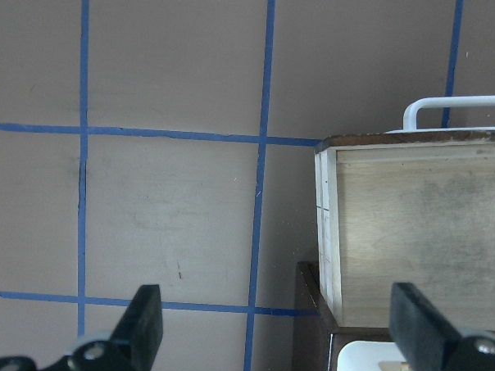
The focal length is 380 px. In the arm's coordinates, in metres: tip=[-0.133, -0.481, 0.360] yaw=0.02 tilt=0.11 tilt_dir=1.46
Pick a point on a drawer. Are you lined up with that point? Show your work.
Drawer: at (422, 238)
Spot straight below the gripper: (259, 197)
Gap right in the image: about 0.165 m
Gap up in the image: about -0.033 m
Image right, in the arm's axes = (cos(yaw), sin(yaw)) = (cos(0.02), sin(0.02)) = (1.000, 0.020)
Image up, in the arm's axes = (-sin(yaw), cos(yaw)) = (-0.020, 1.000)
Move = gap right * image right + gap up * image up = 0.165 * (1.000, 0.020) + (-0.033) * (-0.020, 1.000) = (0.166, -0.030) m
New position = tip + move = (-0.133, -0.481) + (0.166, -0.030) = (0.033, -0.511) m
Distance to move = sqrt(0.166^2 + (-0.030)^2) = 0.169 m
Lined up (within 0.02 m)? 0.169 >= 0.02, so no
